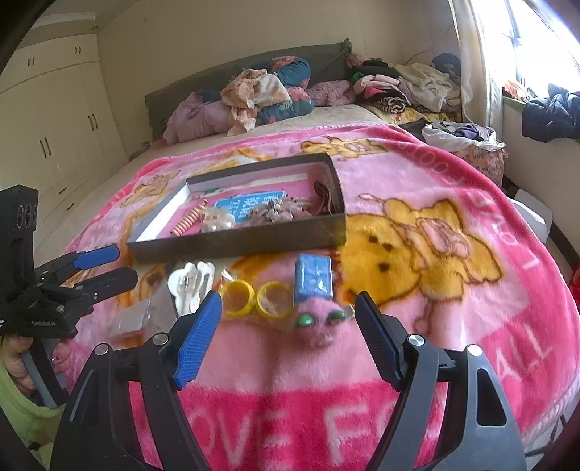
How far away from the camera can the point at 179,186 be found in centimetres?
41.7

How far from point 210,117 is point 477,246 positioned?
1.41 metres

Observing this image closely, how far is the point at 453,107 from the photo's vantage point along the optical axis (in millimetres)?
1057

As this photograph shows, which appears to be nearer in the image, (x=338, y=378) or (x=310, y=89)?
(x=338, y=378)

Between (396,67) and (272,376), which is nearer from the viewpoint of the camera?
(272,376)

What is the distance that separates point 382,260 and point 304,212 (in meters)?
0.10

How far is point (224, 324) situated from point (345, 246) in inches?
5.82

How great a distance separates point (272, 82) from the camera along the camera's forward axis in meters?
1.04

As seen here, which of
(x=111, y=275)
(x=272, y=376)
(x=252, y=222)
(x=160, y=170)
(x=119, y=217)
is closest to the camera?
(x=111, y=275)

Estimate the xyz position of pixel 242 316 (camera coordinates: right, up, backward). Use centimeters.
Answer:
(-4.2, -7.1, -19.1)

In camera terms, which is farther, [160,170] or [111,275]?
[160,170]

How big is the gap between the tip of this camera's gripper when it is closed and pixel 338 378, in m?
0.07

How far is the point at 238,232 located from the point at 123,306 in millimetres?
185

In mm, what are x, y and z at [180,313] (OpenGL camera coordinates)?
(-99, -70, -180)

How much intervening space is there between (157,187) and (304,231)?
54.7 cm

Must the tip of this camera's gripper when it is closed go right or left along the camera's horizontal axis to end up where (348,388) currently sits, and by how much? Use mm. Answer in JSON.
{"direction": "right", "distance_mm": 41}

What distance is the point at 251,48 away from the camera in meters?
1.57

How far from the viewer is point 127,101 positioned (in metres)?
1.82

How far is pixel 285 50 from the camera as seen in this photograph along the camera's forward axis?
5.067 ft

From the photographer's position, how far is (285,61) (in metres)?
1.13

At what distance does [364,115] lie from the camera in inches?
37.05

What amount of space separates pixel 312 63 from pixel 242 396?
2181 millimetres

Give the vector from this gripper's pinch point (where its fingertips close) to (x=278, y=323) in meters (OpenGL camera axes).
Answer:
(-0.009, -0.037, -0.053)

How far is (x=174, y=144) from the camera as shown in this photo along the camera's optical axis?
143.1 centimetres

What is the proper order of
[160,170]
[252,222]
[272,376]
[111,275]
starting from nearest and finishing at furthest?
[111,275] < [272,376] < [252,222] < [160,170]

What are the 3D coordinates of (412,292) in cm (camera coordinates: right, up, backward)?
(11.3, -5.0, -17.6)

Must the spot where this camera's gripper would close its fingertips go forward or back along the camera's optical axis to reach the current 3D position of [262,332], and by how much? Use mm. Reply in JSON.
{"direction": "forward", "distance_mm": 51}
